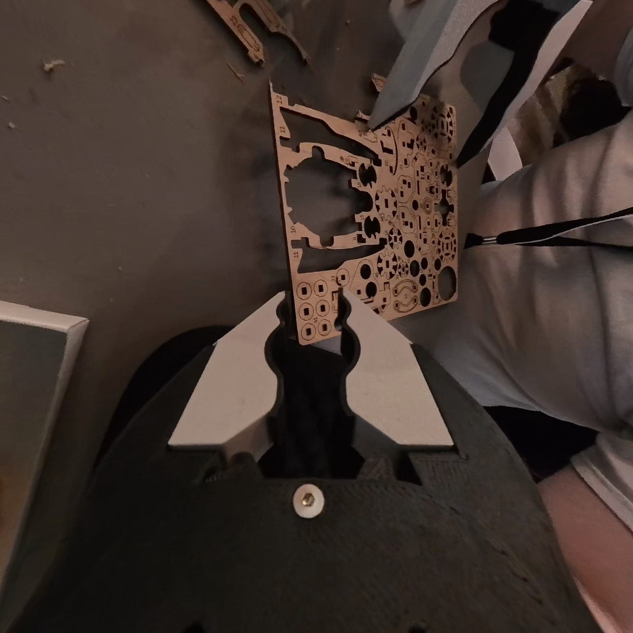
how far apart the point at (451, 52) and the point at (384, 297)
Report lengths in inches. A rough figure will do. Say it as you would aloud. five inches
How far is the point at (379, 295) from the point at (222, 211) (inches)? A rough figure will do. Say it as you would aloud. five inches
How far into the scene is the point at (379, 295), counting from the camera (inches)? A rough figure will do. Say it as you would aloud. eight inches
